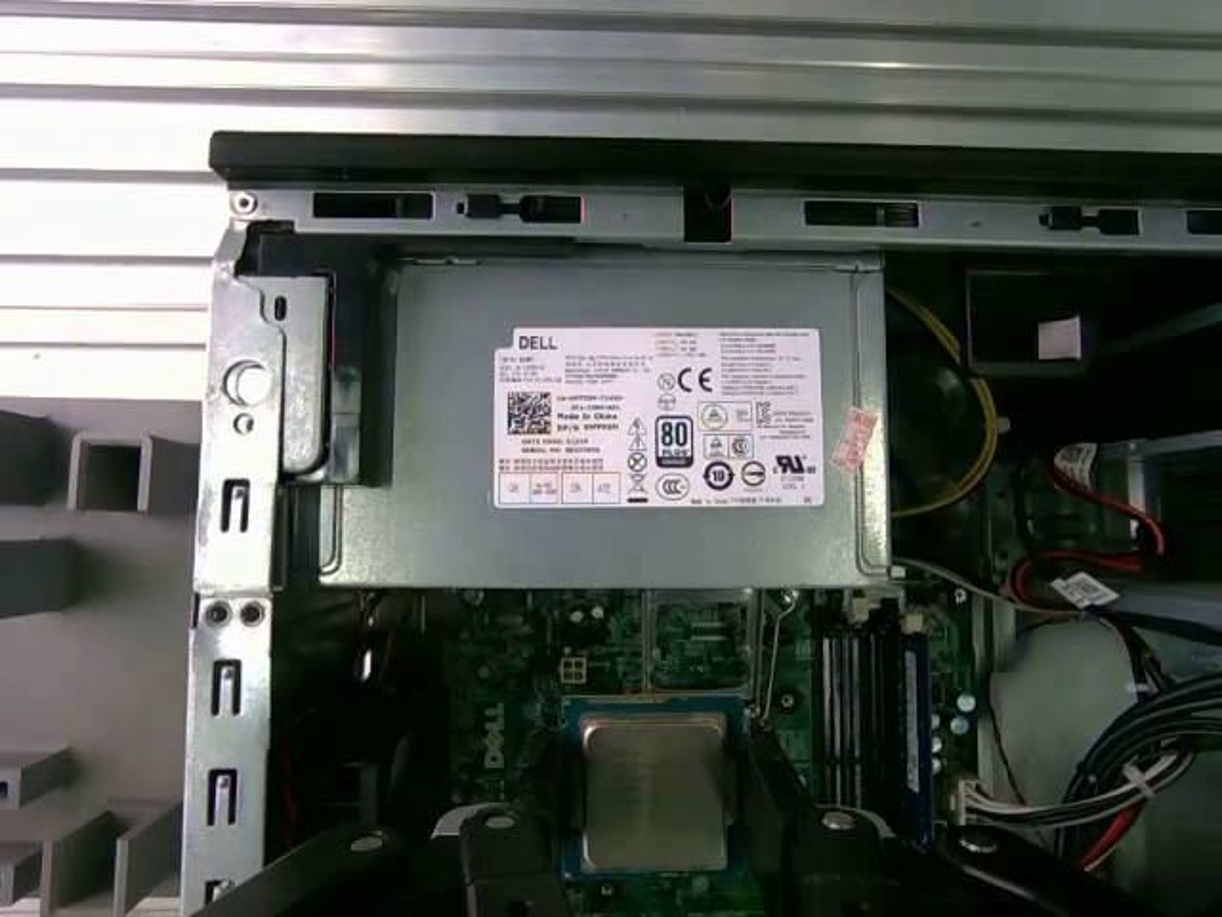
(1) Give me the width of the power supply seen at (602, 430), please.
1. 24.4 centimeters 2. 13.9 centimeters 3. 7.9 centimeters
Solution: 3.
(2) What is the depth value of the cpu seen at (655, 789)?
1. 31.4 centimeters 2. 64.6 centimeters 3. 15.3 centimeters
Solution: 3.
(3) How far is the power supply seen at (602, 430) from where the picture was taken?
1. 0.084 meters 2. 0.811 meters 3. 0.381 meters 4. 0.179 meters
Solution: 4.
